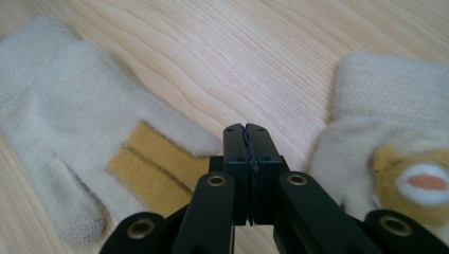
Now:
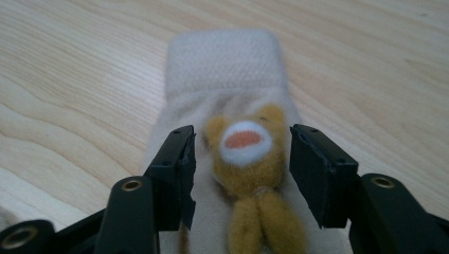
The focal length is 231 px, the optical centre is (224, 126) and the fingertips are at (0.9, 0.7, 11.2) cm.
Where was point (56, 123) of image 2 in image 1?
[232, 106]
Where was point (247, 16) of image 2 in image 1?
[418, 40]
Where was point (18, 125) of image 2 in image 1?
[202, 99]
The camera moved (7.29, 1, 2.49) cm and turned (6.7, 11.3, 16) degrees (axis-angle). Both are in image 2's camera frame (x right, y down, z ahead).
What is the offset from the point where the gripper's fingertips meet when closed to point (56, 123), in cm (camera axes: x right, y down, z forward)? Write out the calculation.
Match in image 1: (232, 106)
Lens distortion: small
With the camera's turn undone = (232, 106) rotated by (-6.7, -11.3, -16) degrees = (185, 138)
Parallax in x = 185 - 56 = 129 px
Pixels from centre = 185 - 224 = -39 px
Depth = (focal length * move right - pixels from centre * move ahead) / parallax = (231 * 7.29 - (-39) * 2.49) / 129 = (1683.99 - (-97.11)) / 129 = 1781.1 / 129 = 13.8 cm
Right of the camera = (x - centre x) * depth / focal length = (56 - 224) * 13.8 / 231 = -10.0 cm
Down from the camera = (y - centre y) * depth / focal length = (123 - 126) * 13.8 / 231 = -0.2 cm
Offset = (right, down, depth) - fingertips = (-10.0, -0.2, 13.8) - (0.9, 0.7, 11.2) = (-10.9, -0.9, 2.6) cm
Between the fingers? no
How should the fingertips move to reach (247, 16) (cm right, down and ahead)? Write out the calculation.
Match in image 1: (418, 40)
Lens distortion: small
With the camera's turn undone = (418, 40) rotated by (-6.7, -11.3, -16) degrees = (323, 41)
Parallax in x = 323 - 247 = 76 px
Pixels from centre = 323 - 224 = 99 px
Depth = (focal length * move right - pixels from centre * move ahead) / parallax = (231 * 7.29 - 99 * 2.49) / 76 = (1683.99 - 246.51) / 76 = 1437.48 / 76 = 18.9 cm
Right of the camera ≈ 1.9 cm
Down from the camera ≈ -9.1 cm
Offset = (right, down, depth) - fingertips = (1.9, -9.1, 18.9) - (0.9, 0.7, 11.2) = (1.0, -9.8, 7.7) cm
Between the fingers? no
